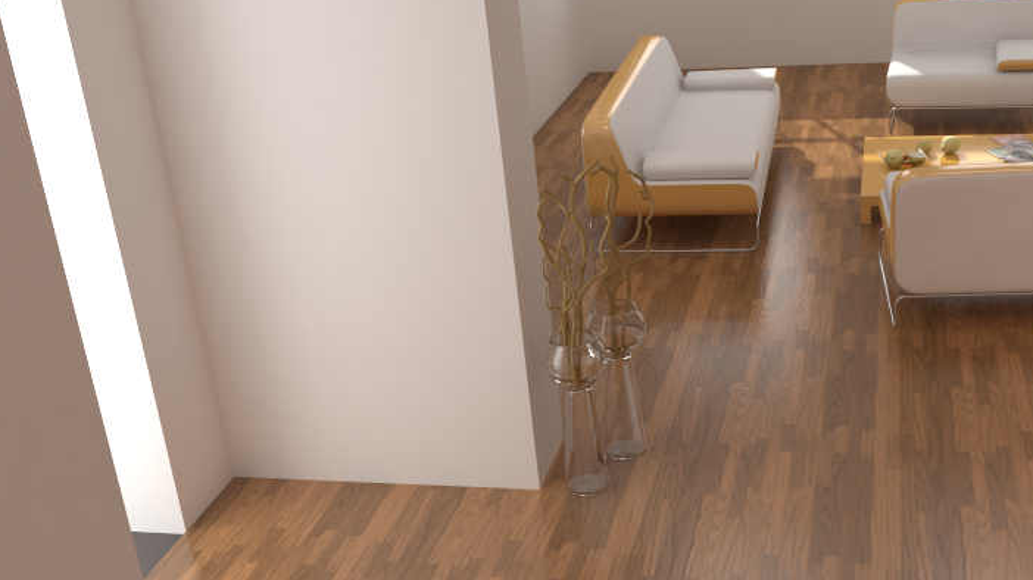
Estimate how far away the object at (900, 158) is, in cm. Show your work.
Endpoints: (881, 161), (927, 154)
Real size ≈ 24.0 cm
Size in pixels = √((927 - 881)² + (161 - 154)²) = 47 px
Focal length ≈ 1300 px
Distance = focal length × real size / size in pixels = 1300 × 24.0 / 47 = 663.8 cm
